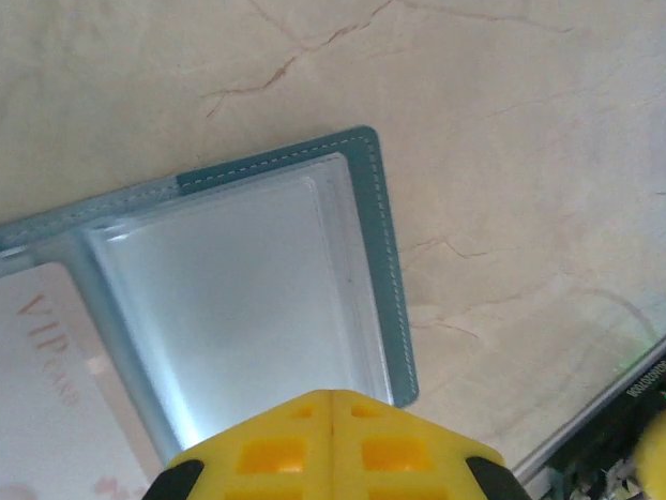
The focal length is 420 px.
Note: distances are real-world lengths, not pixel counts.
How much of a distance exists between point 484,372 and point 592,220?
0.097m

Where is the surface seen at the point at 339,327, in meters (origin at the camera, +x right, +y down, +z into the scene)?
(0.002, 0.027, 0.145)

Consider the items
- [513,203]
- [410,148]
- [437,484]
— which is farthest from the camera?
[513,203]

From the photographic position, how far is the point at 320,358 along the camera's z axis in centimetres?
14.4

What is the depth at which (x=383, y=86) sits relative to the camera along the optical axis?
0.137 metres

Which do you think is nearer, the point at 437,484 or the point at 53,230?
the point at 437,484

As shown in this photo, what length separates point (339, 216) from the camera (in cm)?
13.6

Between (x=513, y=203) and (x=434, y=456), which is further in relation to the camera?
(x=513, y=203)

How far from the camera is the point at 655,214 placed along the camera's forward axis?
0.247 m

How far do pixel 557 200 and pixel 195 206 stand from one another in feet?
0.545

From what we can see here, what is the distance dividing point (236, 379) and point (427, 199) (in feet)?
0.303

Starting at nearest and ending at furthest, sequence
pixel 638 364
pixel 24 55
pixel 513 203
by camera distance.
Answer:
pixel 24 55
pixel 513 203
pixel 638 364

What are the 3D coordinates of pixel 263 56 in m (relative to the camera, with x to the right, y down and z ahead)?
(-0.019, -0.053, 0.116)

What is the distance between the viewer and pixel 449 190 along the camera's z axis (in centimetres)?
16.2

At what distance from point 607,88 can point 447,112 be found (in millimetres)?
99

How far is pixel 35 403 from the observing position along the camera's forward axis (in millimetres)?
100

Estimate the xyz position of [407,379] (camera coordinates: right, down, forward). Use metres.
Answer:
(0.031, 0.054, 0.174)

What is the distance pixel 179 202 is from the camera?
0.359 ft

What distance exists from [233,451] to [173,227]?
0.063 metres

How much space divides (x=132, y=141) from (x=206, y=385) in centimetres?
7.0

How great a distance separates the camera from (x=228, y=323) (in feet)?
0.399

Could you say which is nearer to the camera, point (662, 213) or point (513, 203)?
point (513, 203)

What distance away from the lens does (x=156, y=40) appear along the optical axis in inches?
4.03
